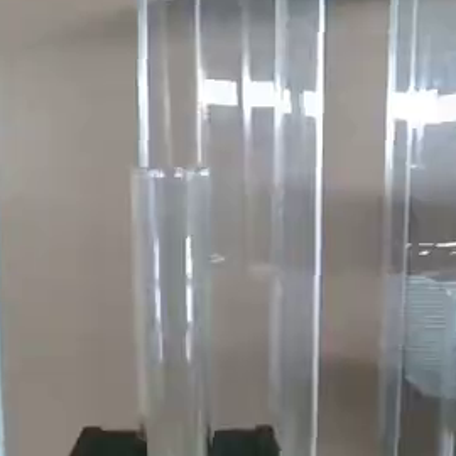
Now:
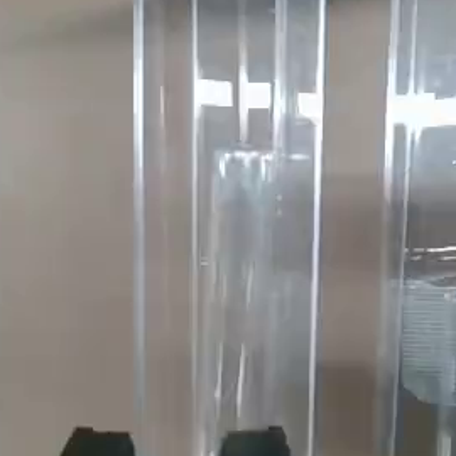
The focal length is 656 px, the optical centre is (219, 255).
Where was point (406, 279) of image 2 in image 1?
[408, 274]
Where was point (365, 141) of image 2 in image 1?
[366, 139]
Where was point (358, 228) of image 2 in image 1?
[360, 225]
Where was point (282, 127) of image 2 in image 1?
[284, 125]
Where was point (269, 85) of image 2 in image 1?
[271, 84]
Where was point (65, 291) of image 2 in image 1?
[75, 289]
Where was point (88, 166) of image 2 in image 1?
[97, 166]
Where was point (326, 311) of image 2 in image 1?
[330, 307]
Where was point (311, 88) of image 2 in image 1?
[312, 87]
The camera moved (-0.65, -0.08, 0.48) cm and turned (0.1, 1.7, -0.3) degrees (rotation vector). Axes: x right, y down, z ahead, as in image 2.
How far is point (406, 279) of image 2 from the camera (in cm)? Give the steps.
Same point in image 1: (408, 274)
Lens distortion: small
Corrected for the turn = (408, 274) rotated by (-0.1, -1.7, 0.3) degrees = (387, 276)
Shift in x = 387 - 406 = -19 px
Pixels from centre = 387 - 219 = 168 px
Depth = (focal length * move right - pixels from centre * move ahead) / shift = (656 * (-0.65) - 168 * 0.48) / (-19) = (-426.4 - 80.64) / (-19) = -507.04 / (-19) = 26.7 cm
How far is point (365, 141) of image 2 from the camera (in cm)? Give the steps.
Same point in image 1: (366, 139)
Lens distortion: small
Corrected for the turn = (366, 139) rotated by (-0.1, -1.7, 0.3) degrees = (346, 142)
Shift in x = 346 - 365 = -19 px
Pixels from centre = 346 - 219 = 127 px
Depth = (focal length * move right - pixels from centre * move ahead) / shift = (656 * (-0.65) - 127 * 0.48) / (-19) = (-426.4 - 60.96) / (-19) = -487.36 / (-19) = 25.7 cm
